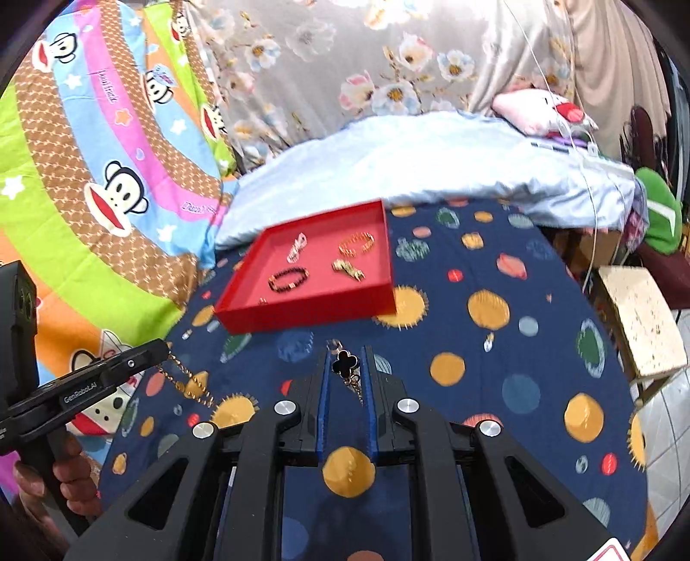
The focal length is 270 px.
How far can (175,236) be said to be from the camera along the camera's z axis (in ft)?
1.864

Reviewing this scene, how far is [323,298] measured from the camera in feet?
0.983

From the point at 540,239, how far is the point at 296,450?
1.436 feet

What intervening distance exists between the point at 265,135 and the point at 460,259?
118.9 centimetres

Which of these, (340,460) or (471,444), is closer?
(471,444)

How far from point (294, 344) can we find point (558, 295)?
334mm

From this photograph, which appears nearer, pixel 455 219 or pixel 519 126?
pixel 455 219

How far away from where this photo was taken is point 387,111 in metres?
1.020

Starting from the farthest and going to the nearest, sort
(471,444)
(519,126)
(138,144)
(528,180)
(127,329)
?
1. (519,126)
2. (138,144)
3. (528,180)
4. (127,329)
5. (471,444)

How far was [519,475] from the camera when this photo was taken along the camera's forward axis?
4.8 cm

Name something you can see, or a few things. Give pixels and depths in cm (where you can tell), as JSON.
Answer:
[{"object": "speckled stool", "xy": [643, 319]}, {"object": "chunky gold chain", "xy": [190, 382]}, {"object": "black clover pendant", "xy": [347, 364], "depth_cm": 12.5}, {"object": "red tray", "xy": [302, 317], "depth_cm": 32.4}]

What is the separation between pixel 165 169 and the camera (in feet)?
2.087

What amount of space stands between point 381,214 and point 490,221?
199 millimetres

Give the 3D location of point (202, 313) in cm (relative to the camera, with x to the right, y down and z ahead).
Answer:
(-26.2, 4.1, 43.7)

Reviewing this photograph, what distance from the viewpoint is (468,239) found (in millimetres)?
383

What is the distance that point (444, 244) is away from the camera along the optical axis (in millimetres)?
387

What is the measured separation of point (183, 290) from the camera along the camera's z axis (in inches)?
19.88

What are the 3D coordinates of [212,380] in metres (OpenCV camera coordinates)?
(-0.178, 0.119, 0.309)
